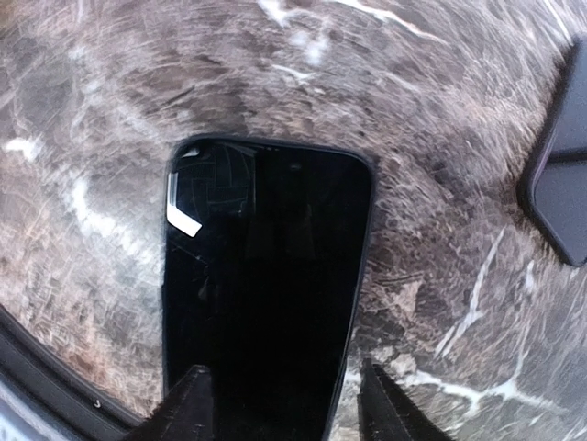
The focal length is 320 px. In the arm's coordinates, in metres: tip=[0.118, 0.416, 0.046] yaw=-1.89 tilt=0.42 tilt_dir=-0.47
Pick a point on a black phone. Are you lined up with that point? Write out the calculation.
Black phone: pixel (268, 229)
Where the gripper would land: (280, 341)
Offset right in the picture ~ -0.005 m
Offset up in the picture ~ 0.048 m
Picture right, in the arm's axes = (cos(yaw), sin(yaw)) = (cos(-1.89), sin(-1.89)) = (-0.314, -0.949)
Picture up, in the arm's axes = (-sin(yaw), cos(yaw)) = (0.949, -0.314)
Move = offset right * picture right + offset up * picture up = -0.005 * (-0.314, -0.949) + 0.048 * (0.949, -0.314) = (0.047, -0.010) m
New position = tip + move = (0.118, 0.416) + (0.047, -0.010) = (0.165, 0.406) m
Distance to move = sqrt(0.047**2 + (-0.010)**2) = 0.048 m
Lined up (within 0.02 m)? 0.048 >= 0.02, so no
